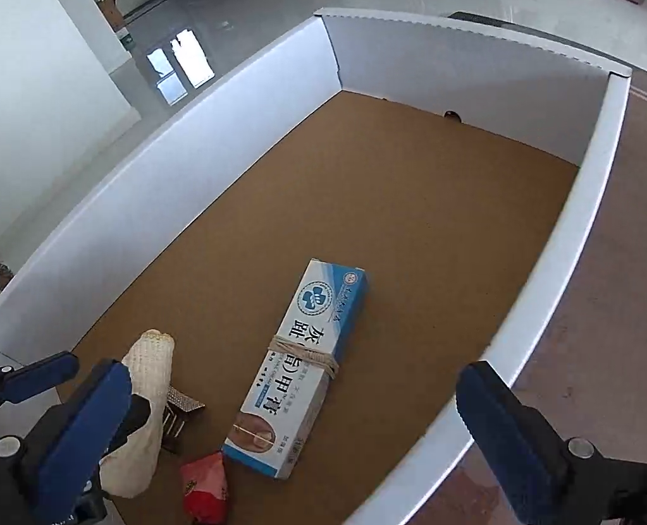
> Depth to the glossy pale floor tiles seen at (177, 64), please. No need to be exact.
The camera's distance to the glossy pale floor tiles seen at (177, 64) comes out to 82 inches.
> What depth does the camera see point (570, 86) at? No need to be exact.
Point (570, 86) sits 9 inches from the camera.
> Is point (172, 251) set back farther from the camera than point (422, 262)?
yep
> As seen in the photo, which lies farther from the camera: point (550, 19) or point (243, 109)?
Between point (550, 19) and point (243, 109), the object deeper in the scene is point (550, 19).
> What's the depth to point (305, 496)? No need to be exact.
The z-distance from the camera to point (305, 496) is 7 inches.
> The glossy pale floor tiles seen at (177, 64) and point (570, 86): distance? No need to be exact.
The straight-line distance between the glossy pale floor tiles seen at (177, 64) and point (570, 86) is 96 inches.
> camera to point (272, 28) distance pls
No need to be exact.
The camera's distance to point (272, 28) comes out to 79 inches.
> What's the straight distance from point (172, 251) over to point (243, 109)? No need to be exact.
Between point (172, 251) and point (243, 109), the distance is 5 inches.
